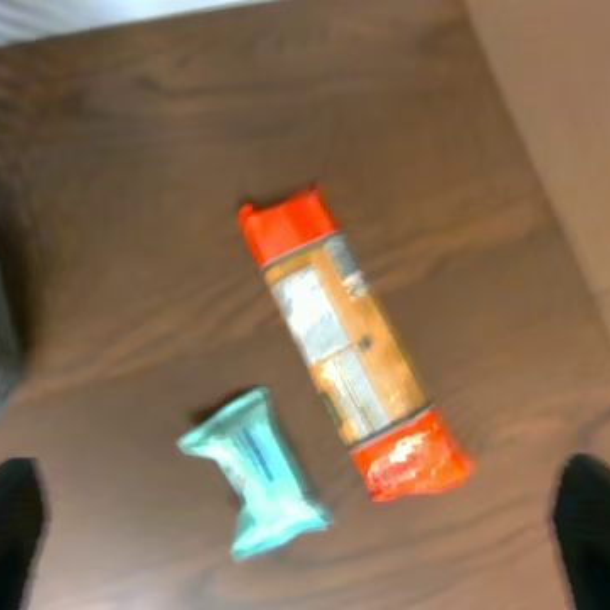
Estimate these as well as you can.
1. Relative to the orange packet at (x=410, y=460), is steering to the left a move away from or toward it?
Away from.
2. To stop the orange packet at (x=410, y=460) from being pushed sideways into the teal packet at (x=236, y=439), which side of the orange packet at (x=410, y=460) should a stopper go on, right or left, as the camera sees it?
Left.
